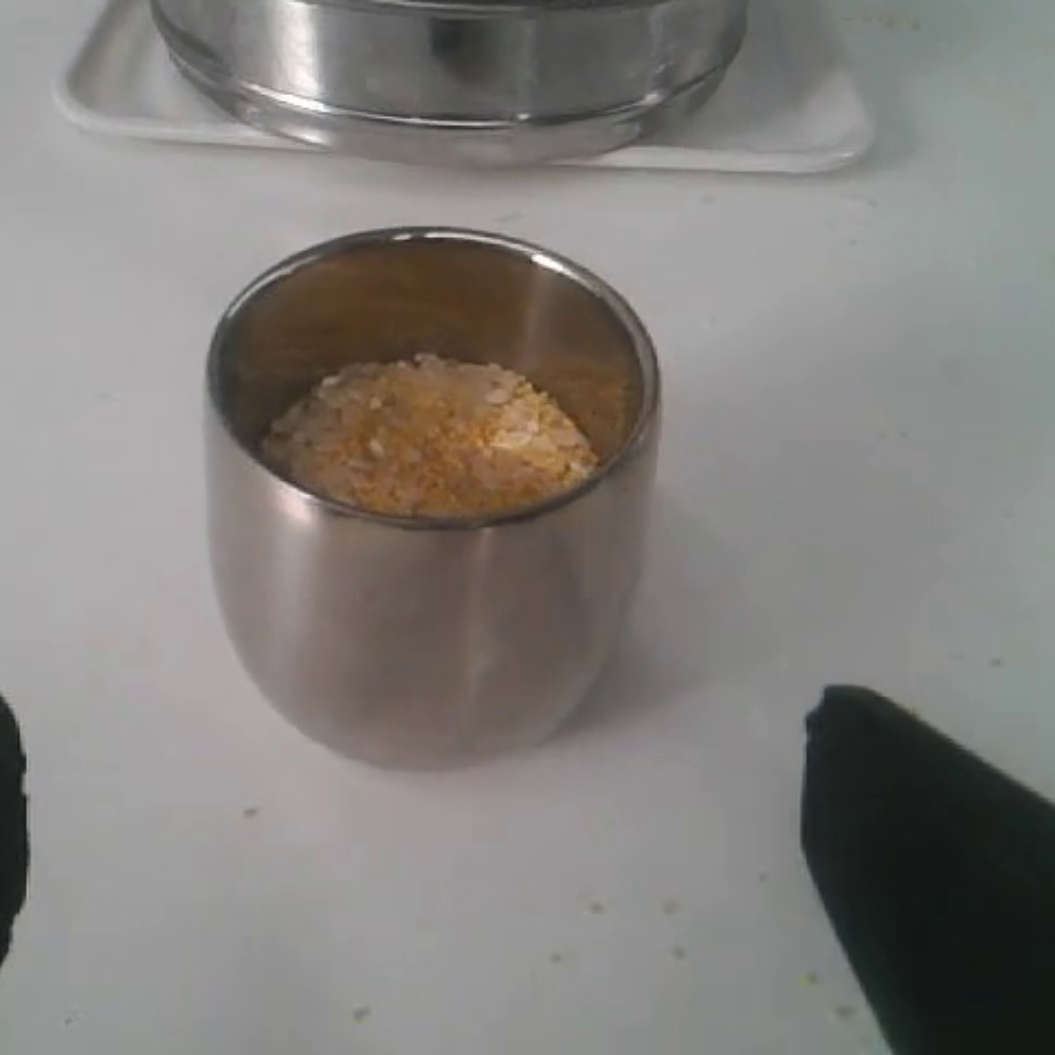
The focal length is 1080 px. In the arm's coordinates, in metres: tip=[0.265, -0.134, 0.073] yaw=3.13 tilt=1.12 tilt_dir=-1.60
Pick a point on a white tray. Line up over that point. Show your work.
White tray: at (785, 110)
Spot straight below the gripper: (393, 1000)
Error right in the picture ≈ 0.128 m
Error up in the picture ≈ 0.279 m
Picture right, in the arm's axes = (cos(yaw), sin(yaw)) = (cos(3.13), sin(3.13)) = (-1.000, 0.012)
Picture up, in the arm's axes = (-sin(yaw), cos(yaw)) = (-0.012, -1.000)
Move = error right × picture right + error up × picture up = 0.128 × (-1.000, 0.012) + 0.279 × (-0.012, -1.000) = (-0.131, -0.277) m
Goal = tip + move = (0.265, -0.134) + (-0.131, -0.277) = (0.134, -0.411) m
Distance to move = √((-0.131)² + (-0.277)²) = 0.306 m
Lined up before moving (within 0.02 m)? 0.306 ≥ 0.02, so no
